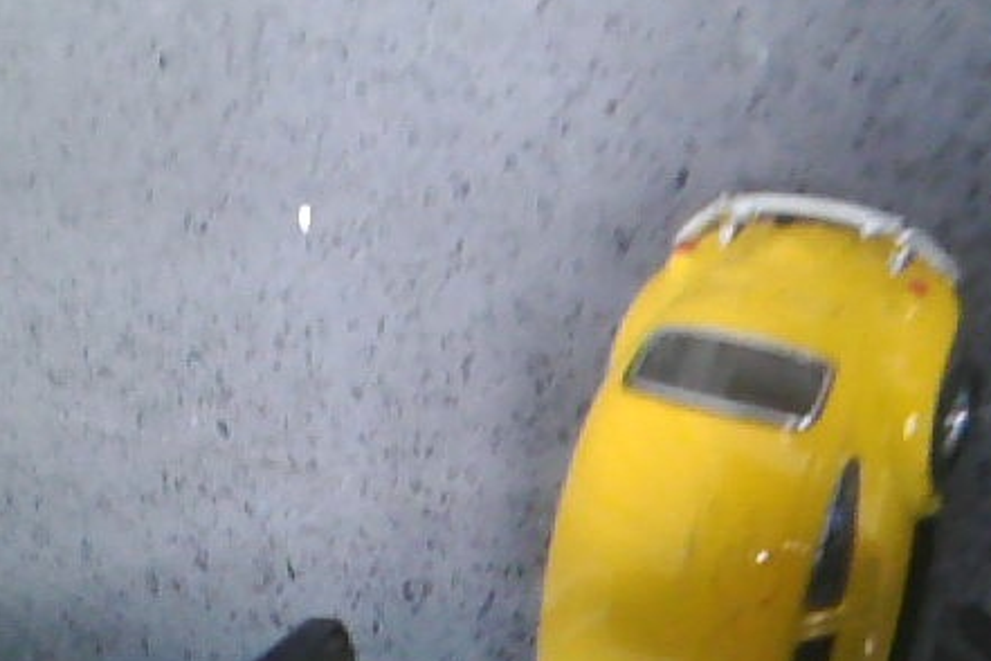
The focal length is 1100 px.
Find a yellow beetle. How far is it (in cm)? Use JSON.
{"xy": [776, 419], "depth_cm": 13.1}
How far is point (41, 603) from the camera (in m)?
0.265
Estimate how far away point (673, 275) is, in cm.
15.4
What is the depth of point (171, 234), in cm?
23.3
